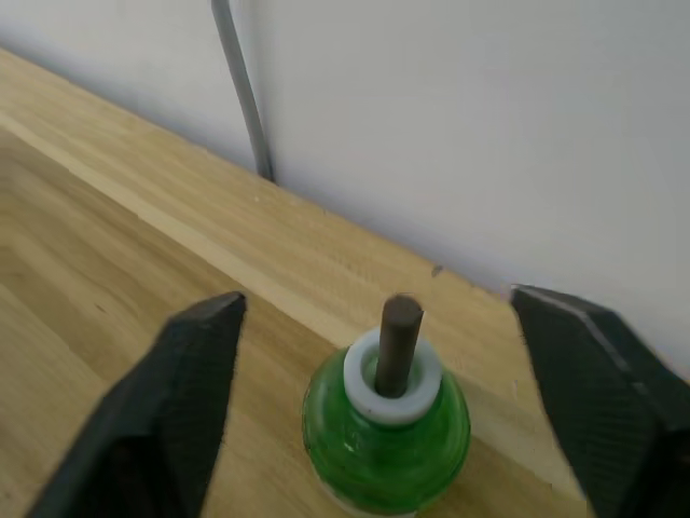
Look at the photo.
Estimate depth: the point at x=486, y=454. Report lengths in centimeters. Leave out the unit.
12.5
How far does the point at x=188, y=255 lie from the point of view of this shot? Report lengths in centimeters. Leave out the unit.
18.4
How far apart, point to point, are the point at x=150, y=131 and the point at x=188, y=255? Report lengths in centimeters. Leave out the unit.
11.3
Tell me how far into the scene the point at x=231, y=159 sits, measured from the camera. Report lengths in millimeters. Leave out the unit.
276
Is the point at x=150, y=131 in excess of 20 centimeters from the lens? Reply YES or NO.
YES
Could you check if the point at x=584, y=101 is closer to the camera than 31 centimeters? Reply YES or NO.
YES
